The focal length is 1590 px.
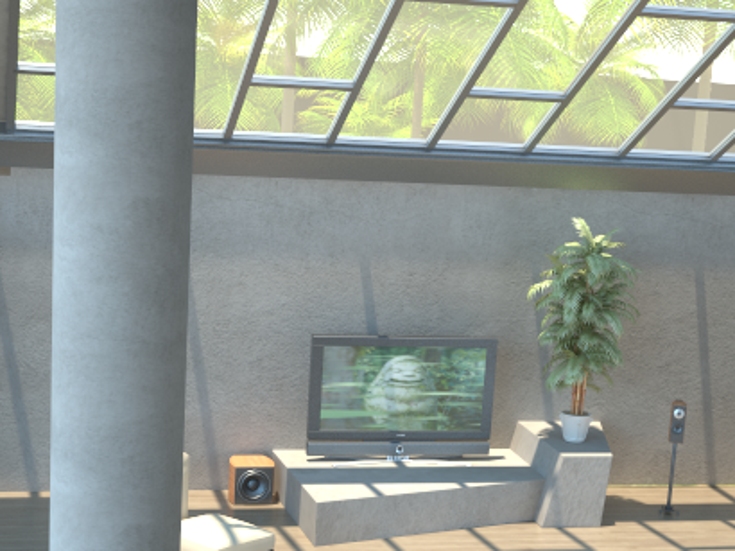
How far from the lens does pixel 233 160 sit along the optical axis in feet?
38.9

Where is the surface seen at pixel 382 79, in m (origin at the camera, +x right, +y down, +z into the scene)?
(0.10, -1.32, 10.97)

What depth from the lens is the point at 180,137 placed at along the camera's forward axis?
4.38 metres

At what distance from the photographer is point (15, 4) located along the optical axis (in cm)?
969

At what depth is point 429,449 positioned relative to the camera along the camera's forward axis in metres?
13.3

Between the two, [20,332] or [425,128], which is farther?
[20,332]

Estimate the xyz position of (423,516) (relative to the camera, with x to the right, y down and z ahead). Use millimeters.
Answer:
(445, 1889, 12396)

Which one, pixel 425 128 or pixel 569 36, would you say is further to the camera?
pixel 425 128

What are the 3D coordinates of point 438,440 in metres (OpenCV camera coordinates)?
(0.60, 1.39, 13.34)

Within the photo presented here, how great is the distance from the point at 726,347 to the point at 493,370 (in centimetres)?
234

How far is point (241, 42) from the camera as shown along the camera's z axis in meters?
10.3

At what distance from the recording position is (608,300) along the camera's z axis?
13.0 m

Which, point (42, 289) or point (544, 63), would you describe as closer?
point (544, 63)

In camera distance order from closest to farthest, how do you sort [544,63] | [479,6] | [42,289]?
[479,6]
[544,63]
[42,289]

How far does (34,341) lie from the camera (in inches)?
504

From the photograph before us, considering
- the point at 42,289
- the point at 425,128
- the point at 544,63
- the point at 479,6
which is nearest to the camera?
the point at 479,6

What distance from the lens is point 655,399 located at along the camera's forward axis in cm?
1411

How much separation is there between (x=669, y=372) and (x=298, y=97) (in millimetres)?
4801

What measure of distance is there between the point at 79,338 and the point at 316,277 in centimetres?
887

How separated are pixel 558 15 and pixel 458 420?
4197 millimetres

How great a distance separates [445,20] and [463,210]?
340 centimetres

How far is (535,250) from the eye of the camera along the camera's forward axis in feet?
44.8

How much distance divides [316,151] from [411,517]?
2.93 metres
